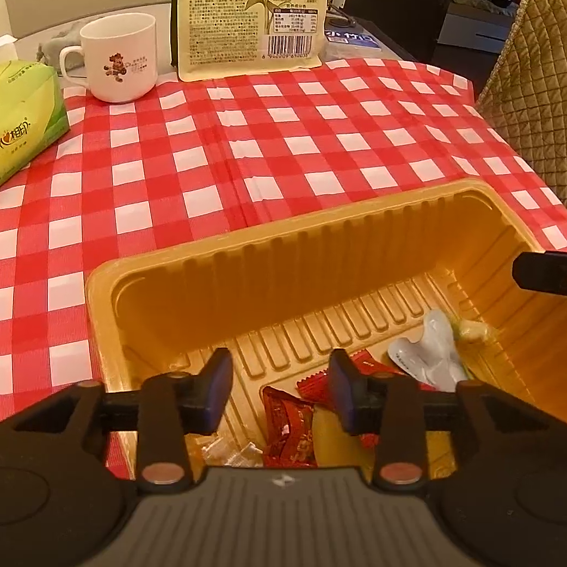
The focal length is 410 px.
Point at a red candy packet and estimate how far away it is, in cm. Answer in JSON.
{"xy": [291, 431], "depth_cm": 19.4}
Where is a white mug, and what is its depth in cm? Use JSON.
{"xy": [119, 59], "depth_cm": 35.3}
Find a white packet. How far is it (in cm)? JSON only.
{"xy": [430, 355], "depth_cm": 22.6}
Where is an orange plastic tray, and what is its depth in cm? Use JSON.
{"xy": [402, 219], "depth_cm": 24.9}
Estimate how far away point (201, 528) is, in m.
0.05
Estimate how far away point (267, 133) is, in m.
0.39
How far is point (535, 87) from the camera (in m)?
0.70
